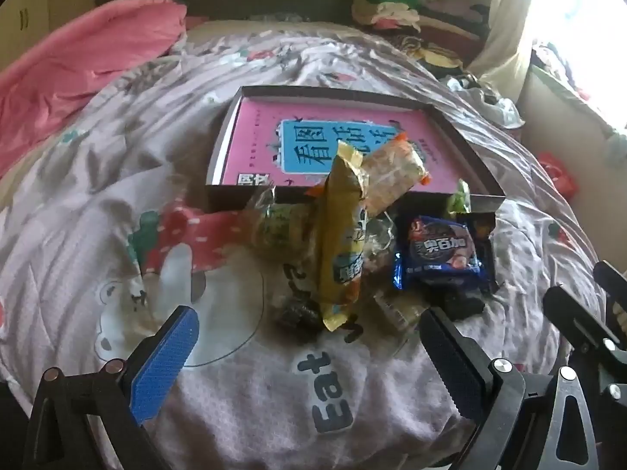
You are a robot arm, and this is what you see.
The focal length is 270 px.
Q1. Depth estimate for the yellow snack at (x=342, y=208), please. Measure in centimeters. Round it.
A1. around 15 centimeters

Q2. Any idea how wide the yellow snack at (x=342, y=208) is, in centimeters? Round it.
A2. around 3 centimeters

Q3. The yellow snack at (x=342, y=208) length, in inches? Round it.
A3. around 5 inches

